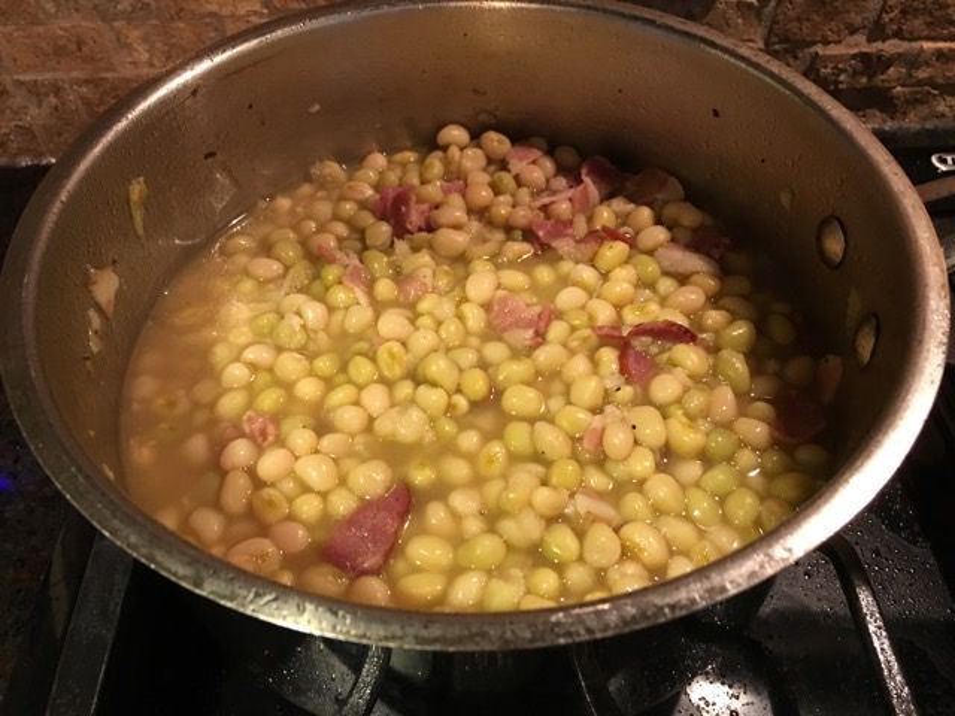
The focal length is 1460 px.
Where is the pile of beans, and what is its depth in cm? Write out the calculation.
Pixel: (475, 382)
Edge pixels: (129, 388), (833, 382)
Size in the image = √((833 - 129)² + (388 - 382)²) = 704 px
Real size ≈ 21.4 cm
Distance = focal length × real size / size in the image = 1460 × 21.4 / 704 = 44.4 cm
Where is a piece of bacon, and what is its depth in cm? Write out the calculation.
Pixel: (369, 533)
Edge pixels: (337, 567), (409, 491)
Size in the image = √((409 - 337)² + (567 - 491)²) = 105 px
Real size ≈ 2.9 cm
Distance = focal length × real size / size in the image = 1460 × 2.9 / 105 = 40.3 cm
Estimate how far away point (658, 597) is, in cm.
32.0
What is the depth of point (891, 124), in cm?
53.7
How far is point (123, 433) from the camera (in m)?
0.439
